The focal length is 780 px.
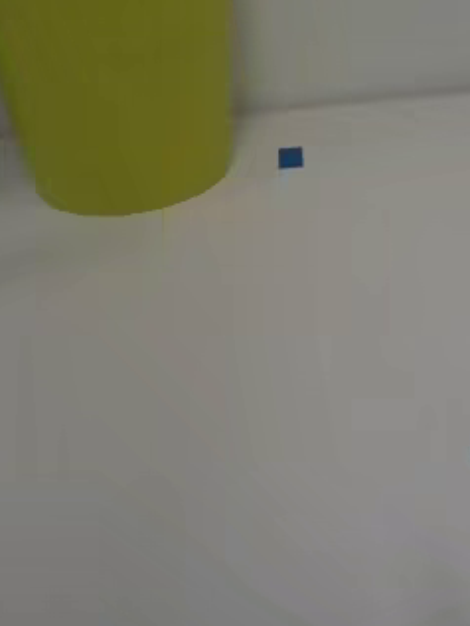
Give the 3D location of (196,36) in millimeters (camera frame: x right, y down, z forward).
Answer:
(-25, -183, 494)

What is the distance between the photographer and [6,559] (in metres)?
0.313

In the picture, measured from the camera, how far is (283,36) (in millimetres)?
649

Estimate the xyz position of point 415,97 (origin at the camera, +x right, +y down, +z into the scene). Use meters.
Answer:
(0.161, -0.192, 0.679)

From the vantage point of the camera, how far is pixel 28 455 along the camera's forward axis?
14.10 inches

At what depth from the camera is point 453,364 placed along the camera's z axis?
0.384 metres

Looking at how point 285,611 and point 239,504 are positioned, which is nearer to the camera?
point 285,611

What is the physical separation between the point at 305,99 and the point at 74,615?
0.509 m

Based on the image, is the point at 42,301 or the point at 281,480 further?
the point at 42,301

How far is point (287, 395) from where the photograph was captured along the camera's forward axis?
377 millimetres

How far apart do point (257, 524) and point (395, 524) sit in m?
0.053

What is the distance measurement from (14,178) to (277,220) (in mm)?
236

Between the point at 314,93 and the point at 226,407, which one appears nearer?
the point at 226,407

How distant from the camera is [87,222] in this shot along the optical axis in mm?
544

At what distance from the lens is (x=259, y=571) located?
11.82 inches

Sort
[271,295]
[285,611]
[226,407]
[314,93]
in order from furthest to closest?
[314,93]
[271,295]
[226,407]
[285,611]

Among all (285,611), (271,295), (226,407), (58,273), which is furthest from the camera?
(58,273)

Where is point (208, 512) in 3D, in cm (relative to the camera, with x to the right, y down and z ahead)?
(-1.1, 7.9, 32.4)

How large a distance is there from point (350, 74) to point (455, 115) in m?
0.099

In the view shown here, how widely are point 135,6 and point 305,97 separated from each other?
25.9cm

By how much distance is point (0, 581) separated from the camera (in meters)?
0.305

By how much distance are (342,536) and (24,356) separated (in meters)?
0.199

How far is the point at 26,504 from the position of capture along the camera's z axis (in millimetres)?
336
